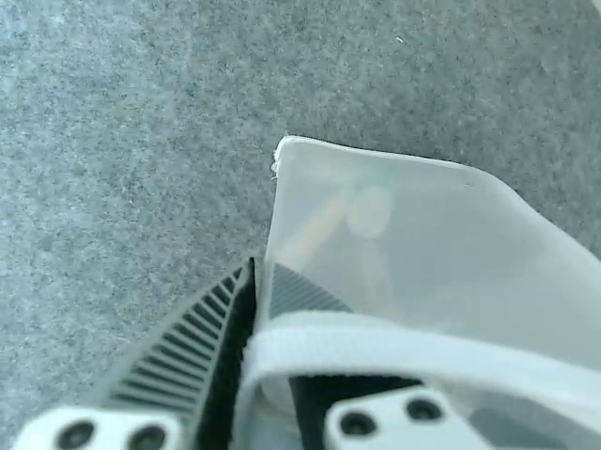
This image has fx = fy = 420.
What is the distance between the camera and the surface at (247, 180) in inches? No need to be exact.
=> Roughly 10 inches
Please tell me the depth of the surface at (295, 281) as seen from the camera. Answer in inches. No need to be exact.
=> Roughly 5 inches
Who's farther from the camera here, the surface at (395, 50) or the surface at (52, 435)?
=> The surface at (395, 50)
I need to know: is the surface at (56, 425) nearer the camera than the surface at (441, 120) is? (Y/N)
=> Y
Find the depth of the surface at (73, 291). Answer in inches. No need to be exact.
=> Roughly 10 inches
I want to know how far the surface at (441, 120) is from the surface at (52, 435). Answer in inches. No need to be exact.
=> Roughly 11 inches
Could you work out the distance between the surface at (56, 425) and the surface at (247, 180) in inches? No need to be exact.
=> Roughly 8 inches
Measure the straight-line distance from the surface at (73, 291) to the surface at (295, 281). Answer in inches. No need to be exact.
=> Roughly 7 inches
